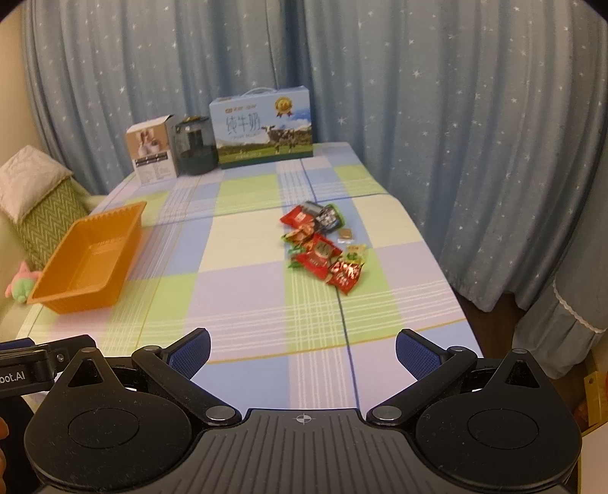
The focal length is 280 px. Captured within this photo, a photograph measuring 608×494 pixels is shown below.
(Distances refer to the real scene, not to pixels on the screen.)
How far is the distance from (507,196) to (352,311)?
37.74 inches

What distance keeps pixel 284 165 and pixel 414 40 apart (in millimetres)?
603

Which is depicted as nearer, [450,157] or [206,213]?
[206,213]

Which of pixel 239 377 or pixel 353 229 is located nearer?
pixel 239 377

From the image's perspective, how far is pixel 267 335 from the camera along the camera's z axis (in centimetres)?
35.7

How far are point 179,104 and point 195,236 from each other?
2.469 ft

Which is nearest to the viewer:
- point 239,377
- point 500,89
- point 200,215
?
point 239,377

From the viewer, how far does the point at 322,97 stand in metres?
0.83

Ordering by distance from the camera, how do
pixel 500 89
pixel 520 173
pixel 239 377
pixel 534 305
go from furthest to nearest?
1. pixel 534 305
2. pixel 520 173
3. pixel 500 89
4. pixel 239 377

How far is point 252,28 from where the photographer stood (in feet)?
2.14

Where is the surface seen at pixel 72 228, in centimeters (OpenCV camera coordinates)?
(-53.6, -8.0, 49.4)

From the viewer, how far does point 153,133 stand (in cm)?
67.9

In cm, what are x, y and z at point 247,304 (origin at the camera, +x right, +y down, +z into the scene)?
(-8.1, 5.9, 40.0)

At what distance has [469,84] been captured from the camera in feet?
2.35

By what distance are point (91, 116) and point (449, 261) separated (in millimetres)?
1958

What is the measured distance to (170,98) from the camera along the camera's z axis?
3.015 ft

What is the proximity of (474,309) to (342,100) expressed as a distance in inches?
45.18

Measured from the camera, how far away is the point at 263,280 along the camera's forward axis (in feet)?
1.42

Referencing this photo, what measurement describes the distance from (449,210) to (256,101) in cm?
89.0

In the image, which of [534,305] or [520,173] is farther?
[534,305]

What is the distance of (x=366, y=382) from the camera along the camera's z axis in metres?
0.30

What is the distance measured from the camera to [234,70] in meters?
0.87

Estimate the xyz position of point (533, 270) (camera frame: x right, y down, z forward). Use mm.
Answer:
(1134, 36, 1067)
